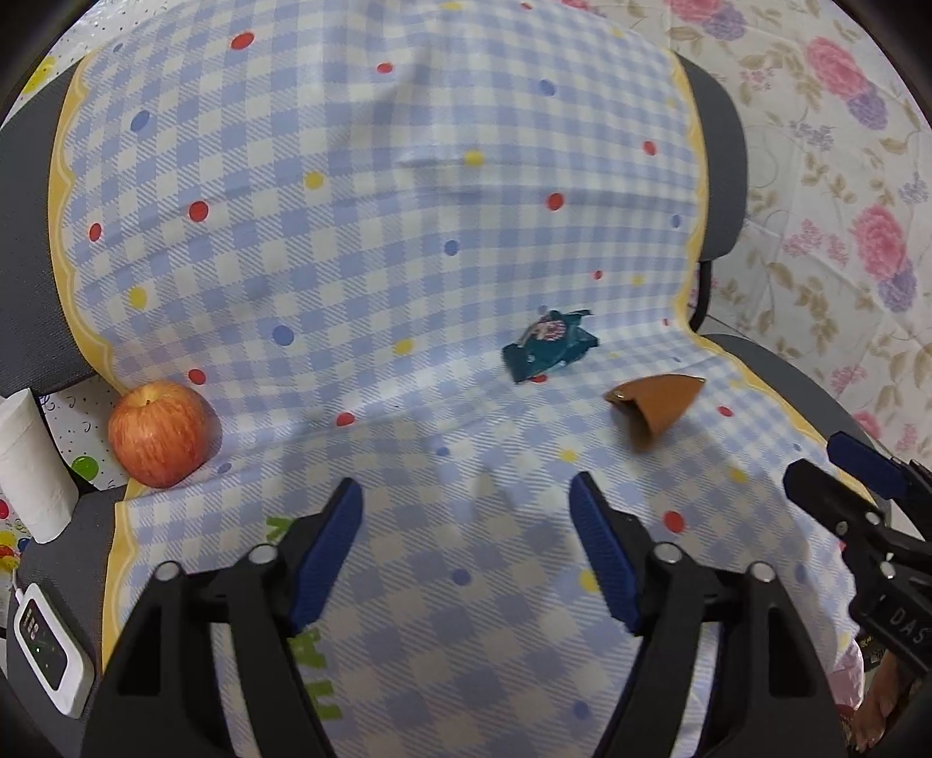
Along the camera axes (x right, y down, z forward), how far is the teal wrapper from the camera in each direction? Give signed values in inches. Answer: 2.5, -1.5, 10.6
position of the green letters wrt camera, x right, y down, z forward, units inches? Answer: -2.5, 4.5, 4.5
